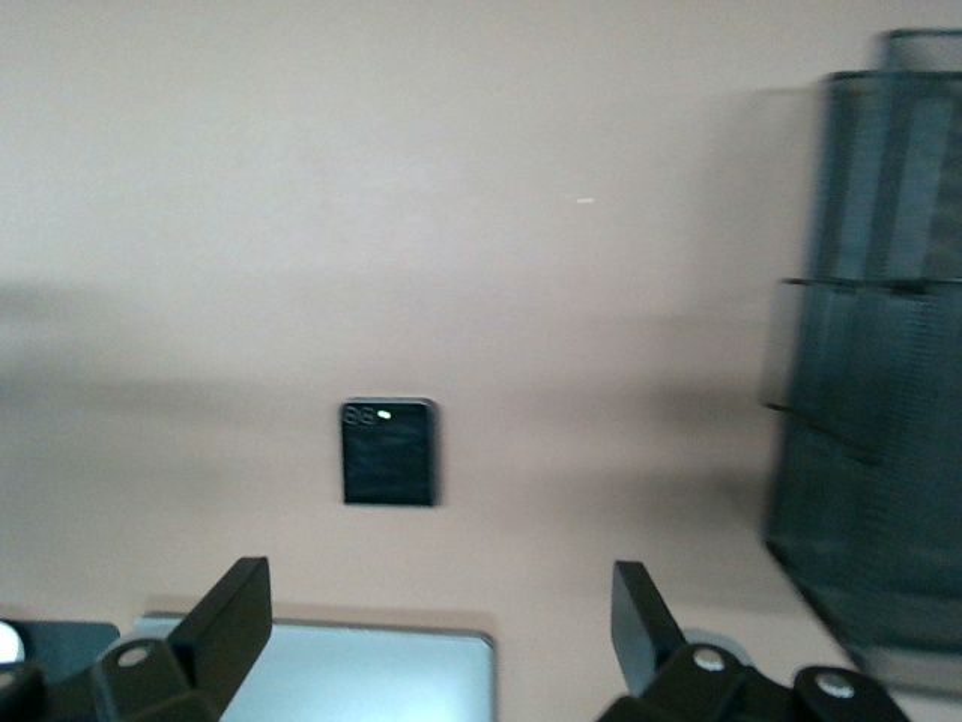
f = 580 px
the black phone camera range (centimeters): 45
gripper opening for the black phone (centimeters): 7
